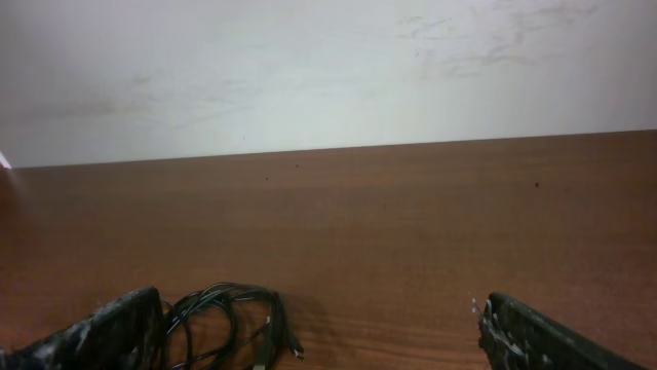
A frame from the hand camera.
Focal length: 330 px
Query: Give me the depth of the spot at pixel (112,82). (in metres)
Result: Roughly 0.679 metres from the viewpoint.
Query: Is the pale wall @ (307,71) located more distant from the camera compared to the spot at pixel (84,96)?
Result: no
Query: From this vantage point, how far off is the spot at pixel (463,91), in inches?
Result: The camera is 21.6 inches from the spot at pixel (463,91).
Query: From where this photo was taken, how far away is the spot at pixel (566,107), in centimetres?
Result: Approximately 52.7 centimetres.
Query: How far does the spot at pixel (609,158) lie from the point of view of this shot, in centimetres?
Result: Estimated at 46.1 centimetres.
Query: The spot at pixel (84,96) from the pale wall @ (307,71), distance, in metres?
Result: My estimate is 0.503 metres.
